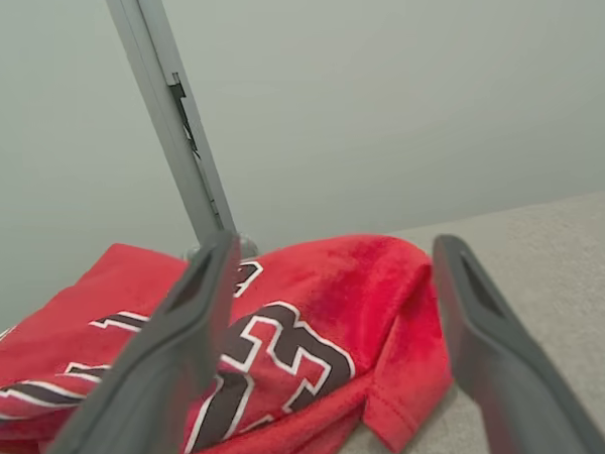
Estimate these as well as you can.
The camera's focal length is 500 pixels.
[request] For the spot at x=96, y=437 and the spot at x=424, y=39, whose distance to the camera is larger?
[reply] That's the spot at x=424, y=39.
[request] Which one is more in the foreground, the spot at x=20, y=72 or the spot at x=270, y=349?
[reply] Closer: the spot at x=270, y=349
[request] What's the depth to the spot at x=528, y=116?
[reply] It's roughly 65.1 centimeters from the lens.
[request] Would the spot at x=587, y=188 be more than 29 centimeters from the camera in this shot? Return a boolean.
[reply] True
